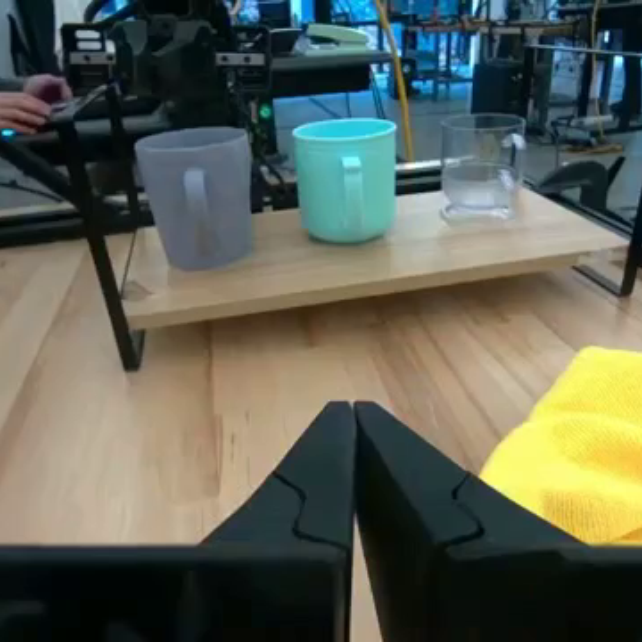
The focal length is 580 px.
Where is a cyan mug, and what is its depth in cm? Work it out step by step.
Location: (341, 148)
Edge pixels: (296, 180), (395, 180)
Size in the image = 395 - 296 = 99 px
Real size ~ 8.0 cm
Distance = focal length * real size / size in the image = 580 * 8.0 / 99 = 46.9 cm
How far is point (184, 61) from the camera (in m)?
0.460
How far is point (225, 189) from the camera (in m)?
0.436
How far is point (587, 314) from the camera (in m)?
0.448
